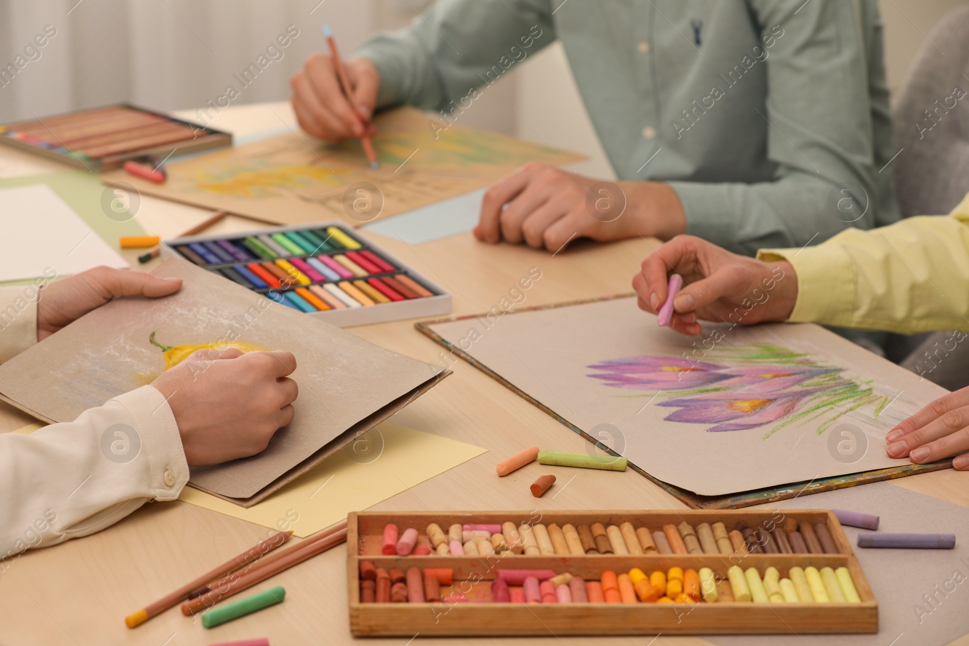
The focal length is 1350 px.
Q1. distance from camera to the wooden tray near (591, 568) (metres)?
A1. About 0.921 metres from the camera.

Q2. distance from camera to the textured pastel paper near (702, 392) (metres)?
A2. About 1.161 metres from the camera.

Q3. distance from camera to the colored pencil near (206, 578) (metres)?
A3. About 0.907 metres from the camera.

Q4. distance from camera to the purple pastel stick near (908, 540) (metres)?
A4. About 0.964 metres from the camera.

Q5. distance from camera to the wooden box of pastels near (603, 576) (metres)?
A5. About 0.918 metres from the camera.

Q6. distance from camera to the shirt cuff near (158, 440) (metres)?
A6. About 0.993 metres from the camera.

